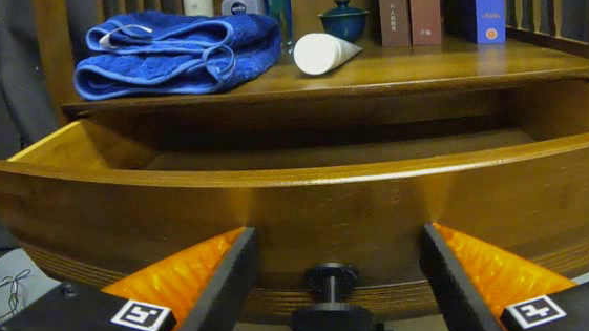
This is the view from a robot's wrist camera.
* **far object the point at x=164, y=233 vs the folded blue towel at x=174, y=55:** The folded blue towel at x=174, y=55.
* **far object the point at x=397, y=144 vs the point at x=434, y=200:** The point at x=397, y=144.
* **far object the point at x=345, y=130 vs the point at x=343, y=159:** The point at x=345, y=130.
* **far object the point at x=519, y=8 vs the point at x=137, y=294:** The point at x=519, y=8.
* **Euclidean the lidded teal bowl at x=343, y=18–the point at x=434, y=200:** 0.36 metres.
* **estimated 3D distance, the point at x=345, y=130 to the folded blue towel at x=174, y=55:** 0.25 metres.
